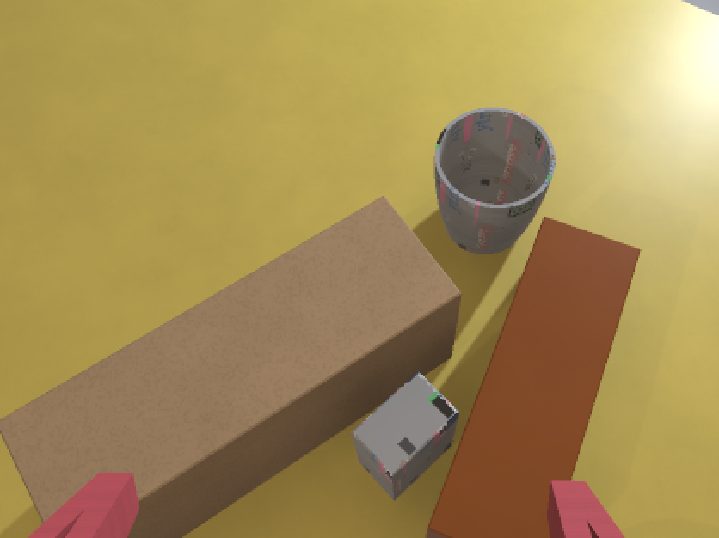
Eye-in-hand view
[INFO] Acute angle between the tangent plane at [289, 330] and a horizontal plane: 0°
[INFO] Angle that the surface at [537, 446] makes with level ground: 0°
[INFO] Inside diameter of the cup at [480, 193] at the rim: 5.6 centimeters
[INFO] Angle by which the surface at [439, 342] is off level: 90°
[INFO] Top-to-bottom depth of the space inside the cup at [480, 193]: 6.0 centimeters
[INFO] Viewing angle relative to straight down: 26°
